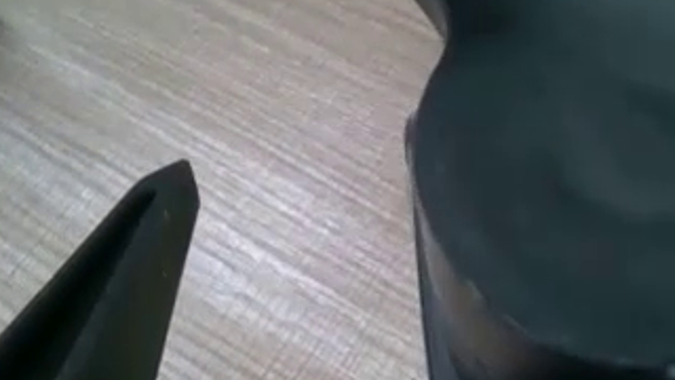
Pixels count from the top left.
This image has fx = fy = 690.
Prompt: What's the 3D distance pixel (319, 191) to pixel (332, 41)? A rough figure will do. Tell me briefly.
Response: roughly 57 mm

Prompt: Between pixel (336, 77) and pixel (209, 157), what's the distance? A rough figure will do. Tell me briefly.
Response: Around 47 mm.

Prompt: what is distance of pixel (271, 359) to the camera
A rough figure will do. Tell me briefly.
Response: 179 mm or so.

Prompt: Tell me if pixel (201, 317) is farther away than pixel (336, 77).
Response: no

Prompt: distance from camera to pixel (332, 41)? A rough figure will do. Tell me briefly.
Response: Roughly 229 mm from the viewpoint.

